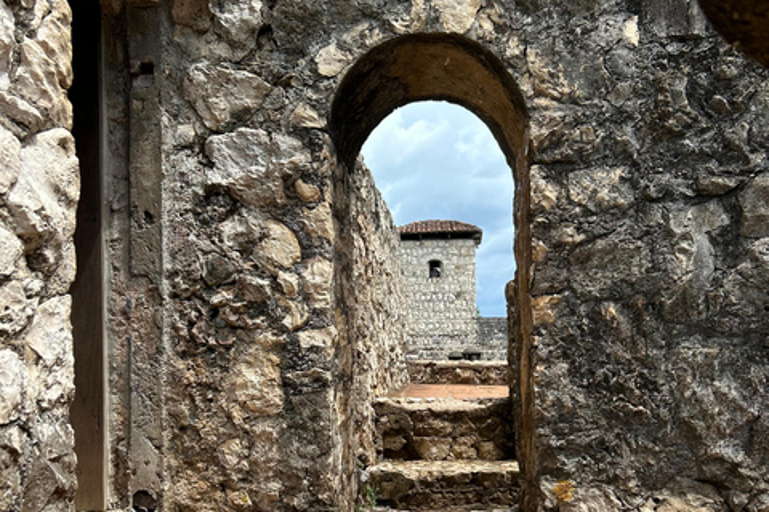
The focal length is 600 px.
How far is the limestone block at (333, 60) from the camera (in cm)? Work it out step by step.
Edges: (339, 48), (321, 75)
True span: about 14.6 cm
Apparent span = sqrt((339 - 321)^2 + (75 - 48)^2) = 32 px
Distance from the camera = focal length * true span / apparent span = 600 * 14.6 / 32 = 273.8 cm
